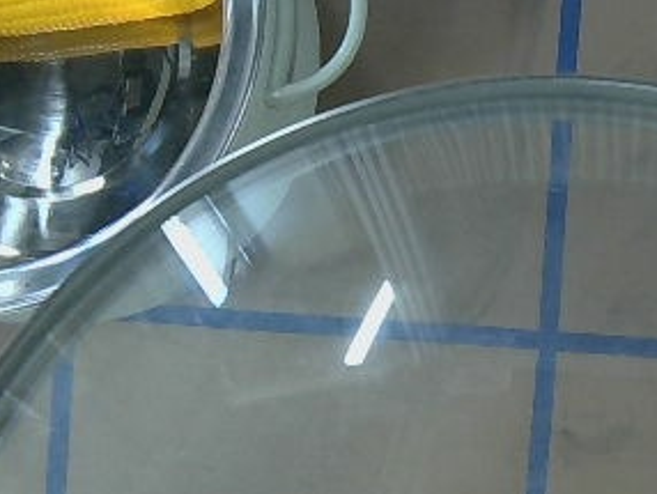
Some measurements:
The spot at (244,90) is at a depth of 0.418 m.
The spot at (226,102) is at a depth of 0.420 m.
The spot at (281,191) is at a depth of 0.219 m.
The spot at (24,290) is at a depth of 0.427 m.
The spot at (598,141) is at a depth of 0.208 m.
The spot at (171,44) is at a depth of 0.503 m.
